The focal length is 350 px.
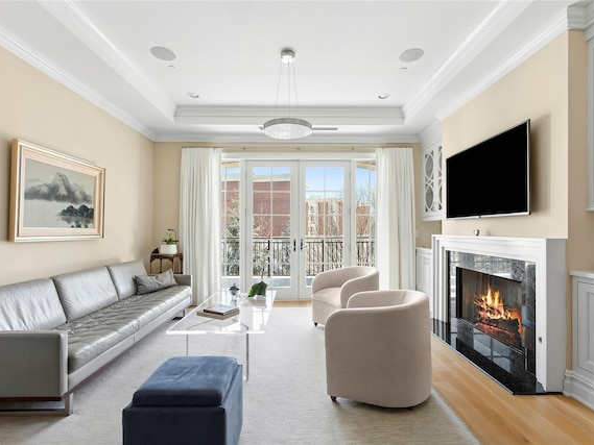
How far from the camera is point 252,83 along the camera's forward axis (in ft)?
14.0

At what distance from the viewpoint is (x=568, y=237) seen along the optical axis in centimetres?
258

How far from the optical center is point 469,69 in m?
3.46

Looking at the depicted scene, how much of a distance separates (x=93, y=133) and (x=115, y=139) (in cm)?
50

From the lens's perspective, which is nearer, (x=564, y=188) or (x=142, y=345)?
(x=564, y=188)

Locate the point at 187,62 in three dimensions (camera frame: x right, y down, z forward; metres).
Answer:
(-1.17, -1.71, 3.72)

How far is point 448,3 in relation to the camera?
8.92ft

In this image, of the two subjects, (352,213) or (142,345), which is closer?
(142,345)

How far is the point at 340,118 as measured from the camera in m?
5.21

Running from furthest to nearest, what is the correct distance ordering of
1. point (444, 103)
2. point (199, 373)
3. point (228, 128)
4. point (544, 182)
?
point (228, 128)
point (444, 103)
point (544, 182)
point (199, 373)

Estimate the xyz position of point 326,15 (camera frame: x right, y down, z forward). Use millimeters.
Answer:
(240, -1708, 2872)

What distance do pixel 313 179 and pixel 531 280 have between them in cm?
378

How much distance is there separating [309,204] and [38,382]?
4.41m

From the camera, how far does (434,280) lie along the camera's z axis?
448cm

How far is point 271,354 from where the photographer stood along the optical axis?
3448mm

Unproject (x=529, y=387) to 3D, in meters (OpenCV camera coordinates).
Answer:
(1.79, 1.27, 2.68)

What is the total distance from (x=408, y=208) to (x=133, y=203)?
4.30 meters

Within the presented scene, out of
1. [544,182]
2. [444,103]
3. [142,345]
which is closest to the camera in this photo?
[544,182]

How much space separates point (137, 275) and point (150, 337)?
3.14 feet

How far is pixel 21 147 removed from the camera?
298cm

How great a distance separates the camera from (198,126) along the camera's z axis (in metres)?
5.30

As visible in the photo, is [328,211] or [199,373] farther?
[328,211]

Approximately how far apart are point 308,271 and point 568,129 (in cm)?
419
